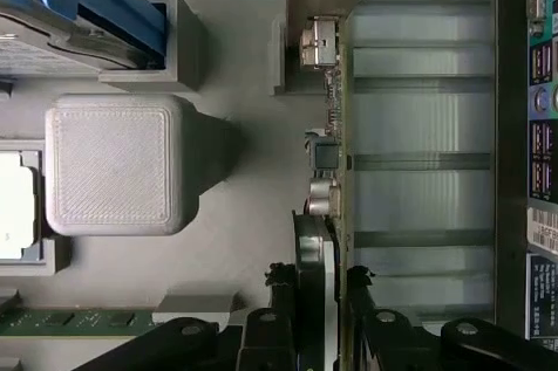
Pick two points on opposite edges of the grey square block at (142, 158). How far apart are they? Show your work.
Real span ≈ 2.8 cm
Edge pixels: (142, 94), (142, 235)
Span in the image = 235 − 94 = 141 px
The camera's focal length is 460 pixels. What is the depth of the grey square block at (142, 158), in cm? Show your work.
Depth = focal length × real span / span in the image = 460 × 2.8 / 141 = 9.1 cm
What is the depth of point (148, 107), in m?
0.09
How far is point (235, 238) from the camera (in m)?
0.23
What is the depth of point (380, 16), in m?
0.23
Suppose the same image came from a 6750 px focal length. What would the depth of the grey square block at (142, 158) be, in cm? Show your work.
Depth = focal length × real span / span in the image = 6750 × 2.8 / 141 = 134.0 cm
